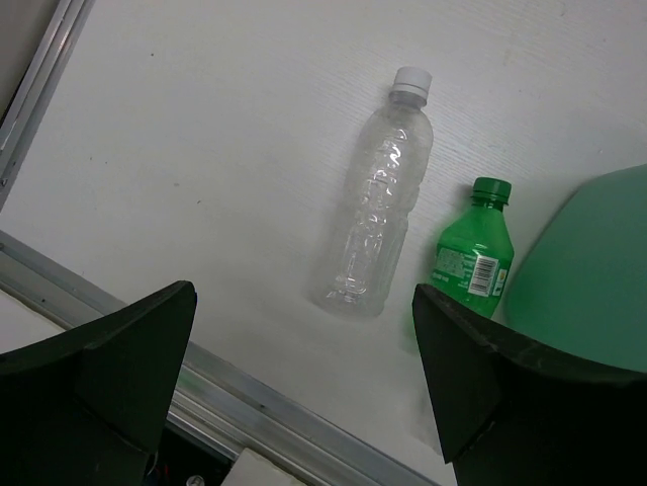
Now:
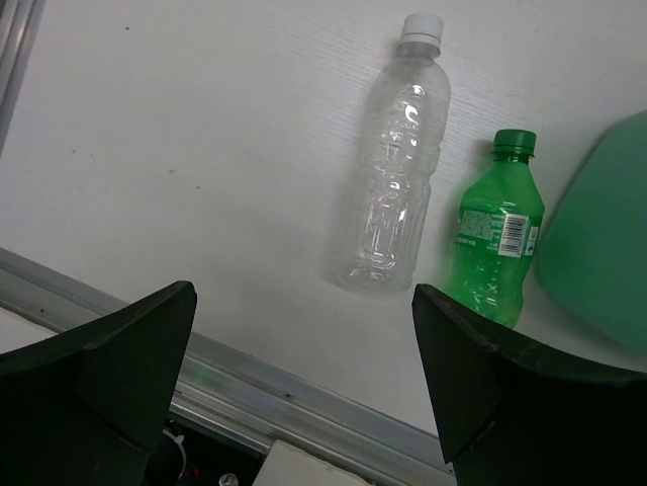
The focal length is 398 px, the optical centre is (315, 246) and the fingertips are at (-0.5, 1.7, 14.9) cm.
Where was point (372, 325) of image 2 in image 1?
[343, 346]
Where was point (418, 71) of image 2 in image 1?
[404, 117]
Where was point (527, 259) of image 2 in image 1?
[494, 299]
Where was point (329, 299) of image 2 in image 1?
[305, 317]
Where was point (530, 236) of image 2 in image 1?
[498, 278]
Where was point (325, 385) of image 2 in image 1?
[297, 400]
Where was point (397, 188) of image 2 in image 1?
[375, 221]
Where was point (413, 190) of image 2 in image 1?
[390, 224]
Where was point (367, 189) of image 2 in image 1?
[349, 218]
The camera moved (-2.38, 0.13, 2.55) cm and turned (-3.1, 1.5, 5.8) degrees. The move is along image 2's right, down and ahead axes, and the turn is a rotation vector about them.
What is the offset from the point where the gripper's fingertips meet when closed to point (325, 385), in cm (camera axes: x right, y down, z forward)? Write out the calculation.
Match in image 1: (297, 400)
Lens distortion: small
Corrected for the turn = (297, 400) rotated by (3.1, -1.5, -5.8) degrees = (301, 377)
Parallax in x = 301 − 325 = -24 px
Pixels from centre = 301 − 315 = -14 px
Depth = (focal length × move right − pixels from centre × move ahead) ÷ parallax = (398 × (-2.38) − (-14) × 2.55) ÷ (-24) = (-947.24 − (-35.7)) ÷ (-24) = -911.54 ÷ (-24) = 38.0 cm
Right of the camera = (x − centre x) × depth ÷ focal length = (325 − 315) × 38.0 ÷ 398 = 1.0 cm
Down from the camera = (y − centre y) × depth ÷ focal length = (385 − 246) × 38.0 ÷ 398 = 13.3 cm
Offset = (right, down, depth) − fingertips = (1.0, 13.3, 38.0) − (-0.5, 1.7, 14.9) = (1.5, 11.6, 23.1) cm
Between the fingers? no
